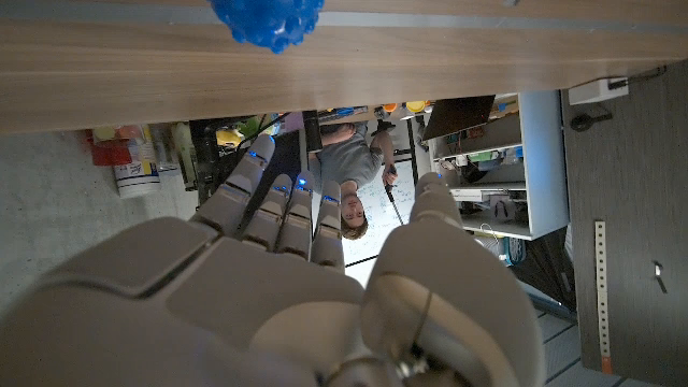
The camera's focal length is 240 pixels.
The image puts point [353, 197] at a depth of one hundred fifty-seven centimetres.
